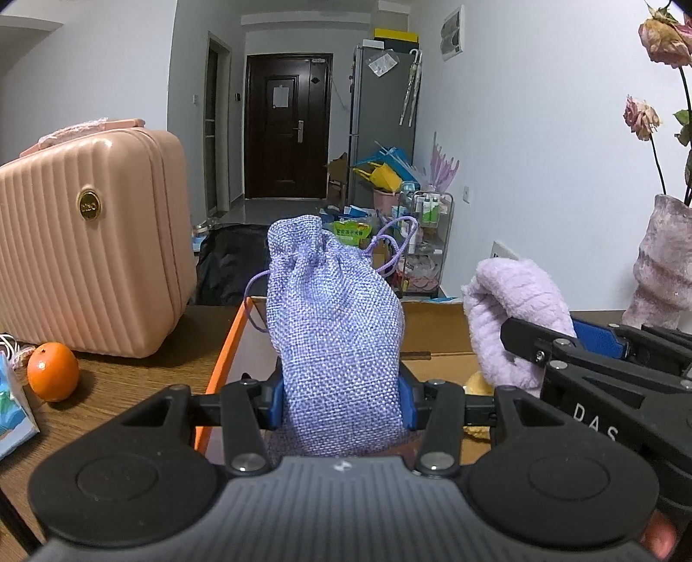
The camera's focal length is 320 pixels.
Nearer to camera: the point at 365,220, or the point at 581,259?
Answer:
the point at 581,259
The point at 249,145 vs the point at 191,379, which is nearer the lens?
Answer:
the point at 191,379
How far is the point at 474,231 from me, looking through this camera?
Answer:
4.9 ft
From the camera, how far is the point at 227,296?
Answer:
3.6 ft
What's the distance to the point at 191,142 from the camera position?
Answer:
8.1 ft
dist the point at 365,220 to the point at 474,231?
Answer:
3.9 ft
